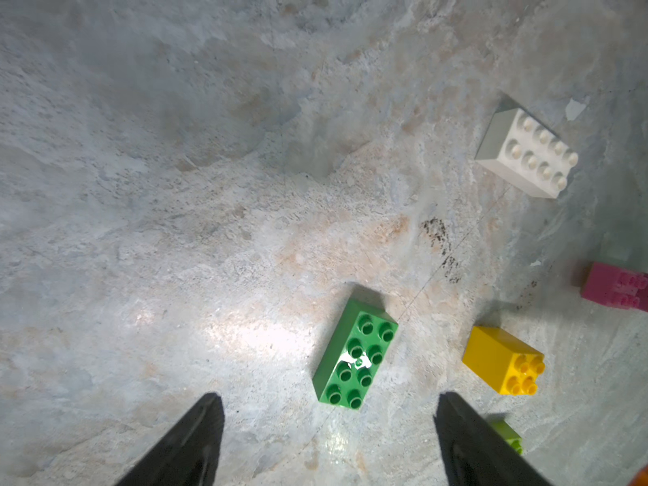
<question>Depth of the point at <297, 378> from the viewer?
A. 0.191 m B. 0.041 m C. 0.409 m D. 0.089 m</question>
<answer>A</answer>
<question>which one is more distant the point at <374, 300> or the point at <186, 42>
A. the point at <186, 42> B. the point at <374, 300></question>
<answer>B</answer>
<question>Relative to the camera, is the point at <218, 107> farther off than the point at <326, 314>?
A. No B. Yes</question>
<answer>A</answer>
<question>How far away from the viewer does the point at <35, 243> sit?
A. 0.068 m B. 0.137 m C. 0.550 m D. 0.274 m</question>
<answer>B</answer>
<question>Let me check the distance from the point at <218, 107> to the point at <186, 42>.
A. 0.049 m B. 0.029 m C. 0.081 m</question>
<answer>B</answer>
<question>What is the depth value of the point at <428, 197>?
A. 0.188 m B. 0.111 m C. 0.066 m</question>
<answer>A</answer>
<question>how far is it the point at <374, 300> to the point at <297, 378>
A. 0.275 m B. 0.143 m C. 0.525 m D. 0.075 m</question>
<answer>D</answer>
